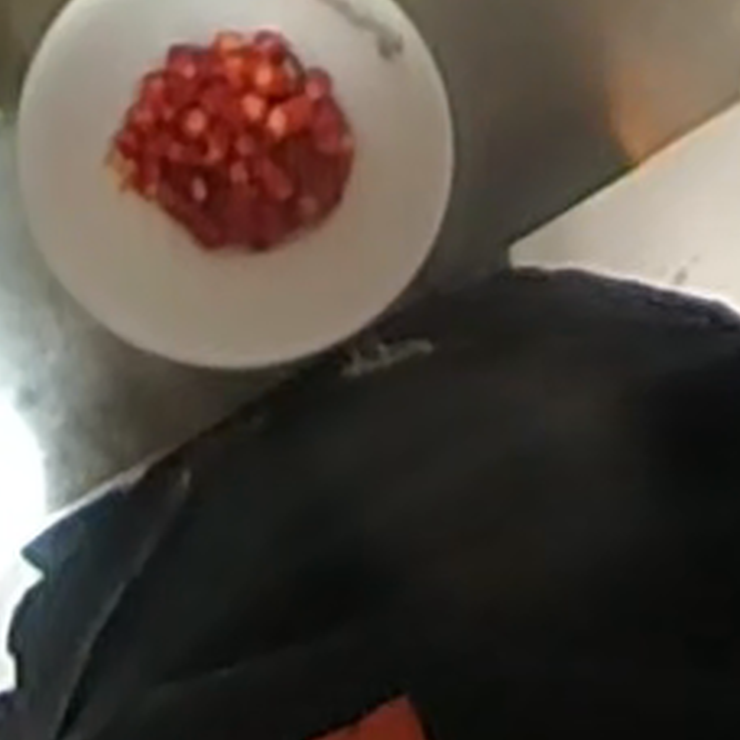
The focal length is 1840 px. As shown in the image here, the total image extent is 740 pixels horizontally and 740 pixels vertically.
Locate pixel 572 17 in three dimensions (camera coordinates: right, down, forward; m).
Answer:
(0.076, -0.133, 0.696)

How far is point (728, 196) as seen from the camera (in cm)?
148.5

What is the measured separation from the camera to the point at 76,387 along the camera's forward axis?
712mm

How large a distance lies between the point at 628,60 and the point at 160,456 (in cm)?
23.9

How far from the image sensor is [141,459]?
2.398ft

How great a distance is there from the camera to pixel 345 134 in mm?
673

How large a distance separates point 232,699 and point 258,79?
0.335m

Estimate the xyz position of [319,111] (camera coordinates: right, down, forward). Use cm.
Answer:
(-1.8, -9.4, 66.9)

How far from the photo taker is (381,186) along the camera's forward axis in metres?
0.637

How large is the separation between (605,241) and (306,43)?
834 mm

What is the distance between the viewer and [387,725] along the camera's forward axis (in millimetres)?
339

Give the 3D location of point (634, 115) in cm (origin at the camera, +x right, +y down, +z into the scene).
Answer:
(10.1, -9.7, 70.7)

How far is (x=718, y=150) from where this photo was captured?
1.476 metres

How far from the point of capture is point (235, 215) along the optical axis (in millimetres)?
674

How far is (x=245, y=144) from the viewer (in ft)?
2.194

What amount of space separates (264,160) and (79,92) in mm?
70
